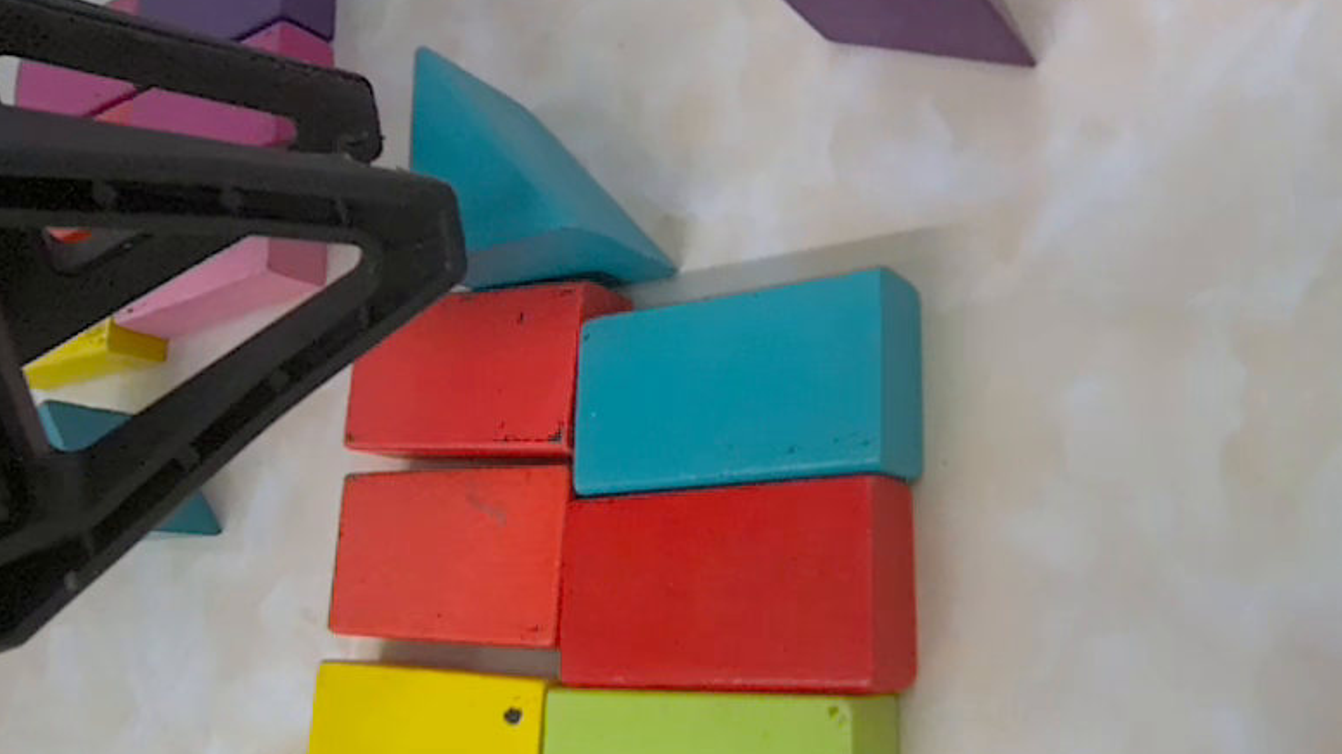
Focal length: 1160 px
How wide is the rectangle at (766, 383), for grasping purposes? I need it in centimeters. Just about 2.9cm.
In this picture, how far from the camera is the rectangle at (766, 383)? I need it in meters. Close to 0.187m.
